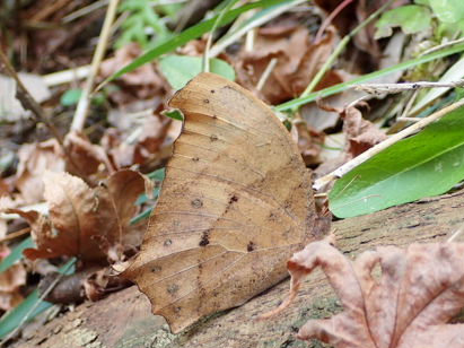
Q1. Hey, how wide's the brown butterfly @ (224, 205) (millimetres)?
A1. 34 millimetres

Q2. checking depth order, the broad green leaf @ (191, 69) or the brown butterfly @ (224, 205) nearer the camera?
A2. The brown butterfly

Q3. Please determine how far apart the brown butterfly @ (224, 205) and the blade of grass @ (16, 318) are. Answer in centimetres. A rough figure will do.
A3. 8 centimetres

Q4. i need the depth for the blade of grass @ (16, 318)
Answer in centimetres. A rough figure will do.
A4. 18 centimetres

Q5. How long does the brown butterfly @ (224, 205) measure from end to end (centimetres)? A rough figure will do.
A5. 5 centimetres

